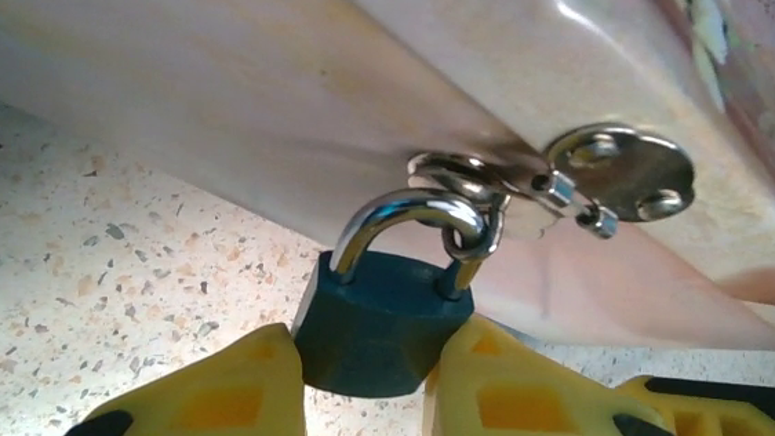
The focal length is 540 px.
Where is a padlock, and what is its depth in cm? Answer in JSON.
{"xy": [378, 316], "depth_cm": 7.8}
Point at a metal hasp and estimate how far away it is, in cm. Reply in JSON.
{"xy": [626, 167], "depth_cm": 6.2}
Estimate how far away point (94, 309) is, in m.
0.136
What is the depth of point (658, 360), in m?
0.306
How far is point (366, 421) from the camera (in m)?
0.186
